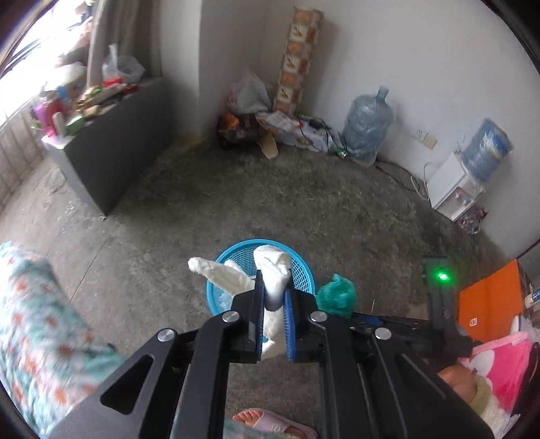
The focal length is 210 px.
Which one is more in the foreground, the point at x=341, y=126 or the point at x=318, y=383? the point at x=318, y=383
What depth does the camera see the point at x=423, y=240 at? Roughly is fine. approximately 91 cm
what's the gap in depth from the point at x=236, y=247 to the point at x=415, y=141
Roughly is fine. approximately 55 cm
Tell me the distance between the camera and the point at x=402, y=112. Roughly is fine. approximately 96 cm
Give me the direct distance from the point at x=402, y=112 to the point at x=341, y=126. Roughly is fine. approximately 44 cm
